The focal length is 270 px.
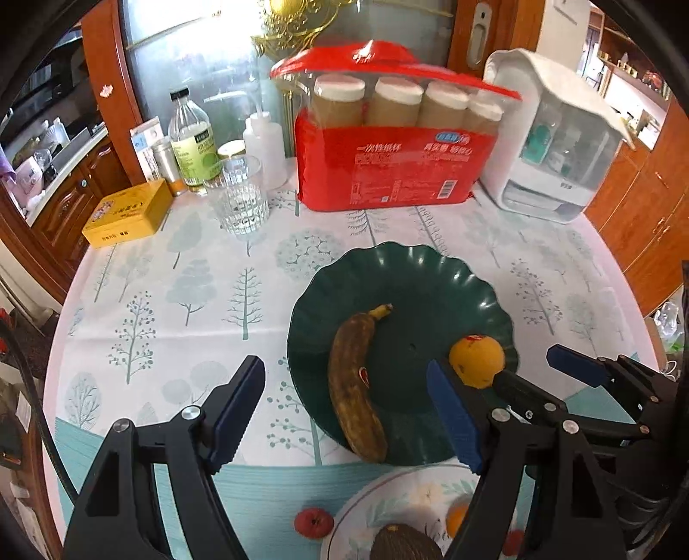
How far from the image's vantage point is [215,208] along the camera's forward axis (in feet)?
1.043

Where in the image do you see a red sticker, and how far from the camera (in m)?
[473, 337], 0.226 m

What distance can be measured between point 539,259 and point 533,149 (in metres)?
0.224

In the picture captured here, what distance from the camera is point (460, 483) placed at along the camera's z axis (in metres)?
0.191

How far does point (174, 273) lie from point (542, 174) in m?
0.578

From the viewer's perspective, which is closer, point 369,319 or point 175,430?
point 175,430

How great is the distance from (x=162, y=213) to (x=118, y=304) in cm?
17.9

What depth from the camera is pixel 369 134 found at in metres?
0.258

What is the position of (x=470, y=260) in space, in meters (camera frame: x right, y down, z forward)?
(0.178, -0.044, 0.338)

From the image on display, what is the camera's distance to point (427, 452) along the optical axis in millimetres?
194

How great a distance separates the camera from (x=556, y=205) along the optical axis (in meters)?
0.383

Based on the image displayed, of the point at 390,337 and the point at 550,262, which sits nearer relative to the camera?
the point at 390,337

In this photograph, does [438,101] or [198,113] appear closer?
[438,101]

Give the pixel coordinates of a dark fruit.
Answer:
(405,543)

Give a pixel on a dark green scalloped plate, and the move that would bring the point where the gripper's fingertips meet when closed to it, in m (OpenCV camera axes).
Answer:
[388, 259], offset (0.054, -0.073, 0.177)

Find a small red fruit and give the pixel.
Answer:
(315, 521)

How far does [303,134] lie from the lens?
0.260 m

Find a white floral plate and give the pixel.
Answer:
[409,508]

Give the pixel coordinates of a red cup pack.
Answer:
[401,164]

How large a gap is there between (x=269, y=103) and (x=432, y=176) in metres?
0.330

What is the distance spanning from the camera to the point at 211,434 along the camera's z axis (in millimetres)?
66

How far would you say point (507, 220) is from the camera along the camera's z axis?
0.392m

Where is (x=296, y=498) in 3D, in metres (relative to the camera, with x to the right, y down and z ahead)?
(-0.042, 0.188, 0.185)
